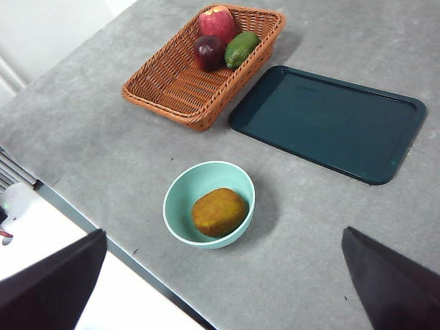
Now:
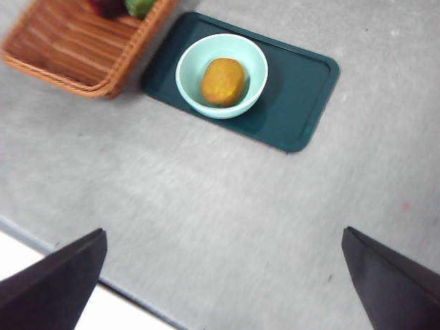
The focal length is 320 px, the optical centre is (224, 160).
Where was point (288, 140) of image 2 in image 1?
[371, 172]
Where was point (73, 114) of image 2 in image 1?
[168, 142]
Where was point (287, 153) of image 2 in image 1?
[370, 185]
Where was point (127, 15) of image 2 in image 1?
[224, 68]
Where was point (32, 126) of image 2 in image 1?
[134, 150]
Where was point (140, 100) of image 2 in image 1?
[227, 133]
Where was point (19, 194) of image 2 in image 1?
[113, 204]
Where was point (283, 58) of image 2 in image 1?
[365, 100]
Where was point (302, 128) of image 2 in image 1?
[387, 161]
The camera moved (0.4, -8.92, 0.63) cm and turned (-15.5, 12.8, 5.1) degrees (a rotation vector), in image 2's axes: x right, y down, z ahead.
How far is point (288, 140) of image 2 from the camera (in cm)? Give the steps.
In image 1: (371, 172)
Lens distortion: small
Corrected for the turn = (371, 172) rotated by (15.5, -12.8, -5.1) degrees = (291, 76)
Parallax in y = 76 − 140 = -64 px
Pixels from centre = 76 − 160 = -84 px
Depth = (focal length × move down − pixels from centre × move ahead) ÷ parallax = (320 × (-8.92) − (-84) × 0.63) ÷ (-64) = (-2854.4 − (-52.92)) ÷ (-64) = -2801.48 ÷ (-64) = 43.8 cm
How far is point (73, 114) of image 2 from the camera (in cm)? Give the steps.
In image 1: (168, 142)
Lens distortion: small
Corrected for the turn = (168, 142) rotated by (15.5, -12.8, -5.1) degrees = (78, 56)
Parallax in y = 56 − 114 = -58 px
Pixels from centre = 56 − 160 = -104 px
Depth = (focal length × move down − pixels from centre × move ahead) ÷ parallax = (320 × (-8.92) − (-104) × 0.63) ÷ (-58) = (-2854.4 − (-65.52)) ÷ (-58) = -2788.88 ÷ (-58) = 48.1 cm
